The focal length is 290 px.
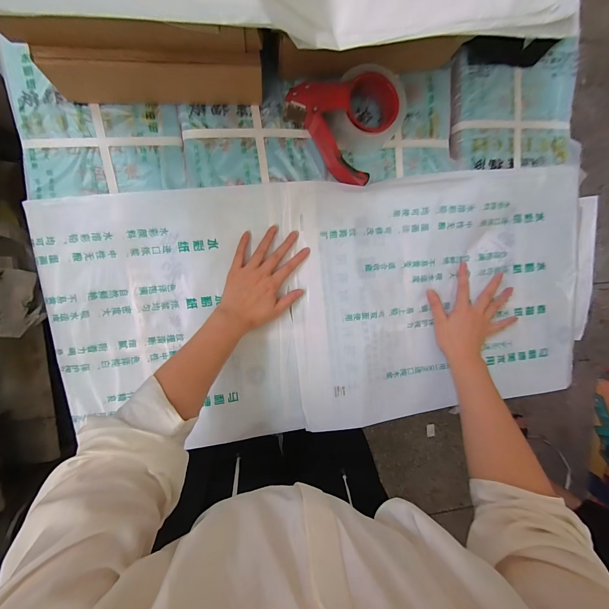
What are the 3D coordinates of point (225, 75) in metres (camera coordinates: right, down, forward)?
(-0.113, -0.328, 0.418)

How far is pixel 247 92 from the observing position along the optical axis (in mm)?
429

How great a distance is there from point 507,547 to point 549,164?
0.585 meters

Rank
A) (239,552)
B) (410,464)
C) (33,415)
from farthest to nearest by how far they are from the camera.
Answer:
1. (410,464)
2. (33,415)
3. (239,552)

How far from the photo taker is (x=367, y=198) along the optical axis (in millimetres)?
465

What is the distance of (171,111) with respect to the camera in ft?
1.410

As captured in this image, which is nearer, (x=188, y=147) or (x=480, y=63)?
(x=188, y=147)

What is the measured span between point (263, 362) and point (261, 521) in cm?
23.3

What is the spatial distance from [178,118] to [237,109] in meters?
0.088

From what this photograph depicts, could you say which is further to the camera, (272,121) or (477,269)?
(477,269)

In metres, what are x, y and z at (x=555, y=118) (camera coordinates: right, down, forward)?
(0.436, -0.324, 0.507)

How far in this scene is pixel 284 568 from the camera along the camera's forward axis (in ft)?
0.767

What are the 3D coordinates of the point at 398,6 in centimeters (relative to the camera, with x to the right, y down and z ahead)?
(9.5, -30.1, 29.5)

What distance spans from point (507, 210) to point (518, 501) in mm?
436

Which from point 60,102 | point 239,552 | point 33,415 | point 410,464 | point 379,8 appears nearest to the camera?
point 239,552

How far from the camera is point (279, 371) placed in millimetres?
479

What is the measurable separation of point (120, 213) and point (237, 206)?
17.0 cm

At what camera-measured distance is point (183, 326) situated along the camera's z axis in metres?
0.457

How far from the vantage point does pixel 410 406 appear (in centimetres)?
50.6

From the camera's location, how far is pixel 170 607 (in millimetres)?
182

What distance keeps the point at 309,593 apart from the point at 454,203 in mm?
520

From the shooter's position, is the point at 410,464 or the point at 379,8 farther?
the point at 410,464

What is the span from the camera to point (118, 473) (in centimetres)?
25.3
